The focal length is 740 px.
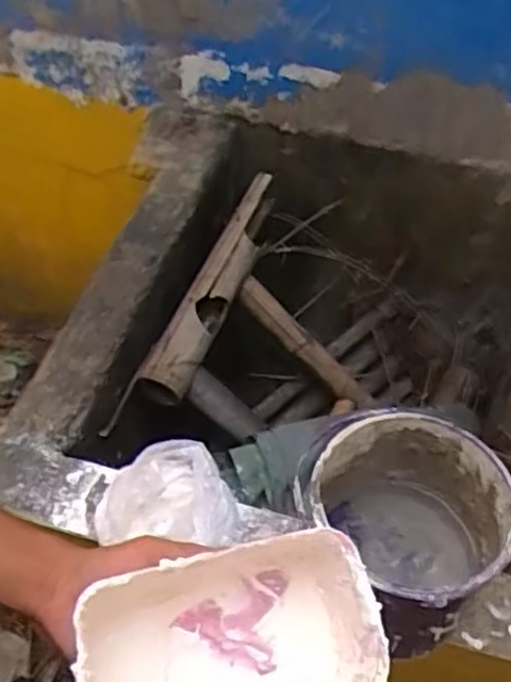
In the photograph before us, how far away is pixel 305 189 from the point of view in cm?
148.5

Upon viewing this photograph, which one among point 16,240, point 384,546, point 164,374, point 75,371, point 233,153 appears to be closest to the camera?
point 384,546

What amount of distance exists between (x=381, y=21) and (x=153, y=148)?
0.438m

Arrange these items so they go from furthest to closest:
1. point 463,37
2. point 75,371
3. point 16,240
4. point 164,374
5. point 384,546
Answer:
point 16,240
point 463,37
point 164,374
point 75,371
point 384,546

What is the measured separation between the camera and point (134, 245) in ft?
3.759

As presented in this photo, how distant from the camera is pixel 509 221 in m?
1.404

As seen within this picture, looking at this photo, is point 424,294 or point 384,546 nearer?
point 384,546

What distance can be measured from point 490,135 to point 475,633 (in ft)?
2.914

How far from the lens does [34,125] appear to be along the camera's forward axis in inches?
60.93

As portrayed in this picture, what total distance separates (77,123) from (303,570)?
120.2cm

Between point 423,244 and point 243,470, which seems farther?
point 423,244

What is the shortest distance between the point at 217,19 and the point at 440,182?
49.4cm

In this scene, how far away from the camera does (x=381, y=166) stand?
142.3 centimetres

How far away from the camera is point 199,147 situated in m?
1.289

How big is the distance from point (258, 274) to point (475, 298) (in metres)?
0.585

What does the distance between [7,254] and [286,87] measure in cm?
89.9

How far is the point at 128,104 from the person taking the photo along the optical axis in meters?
1.471

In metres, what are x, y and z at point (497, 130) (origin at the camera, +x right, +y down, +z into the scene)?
(0.423, -0.366, 1.334)

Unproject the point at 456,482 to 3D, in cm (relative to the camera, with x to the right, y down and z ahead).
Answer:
(21.1, 14.9, 78.5)

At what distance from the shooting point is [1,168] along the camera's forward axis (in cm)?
167.0

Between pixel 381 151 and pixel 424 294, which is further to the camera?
pixel 424 294

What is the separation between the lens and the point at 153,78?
1.406m

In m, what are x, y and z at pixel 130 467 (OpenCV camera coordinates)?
(-0.147, 0.149, 0.865)
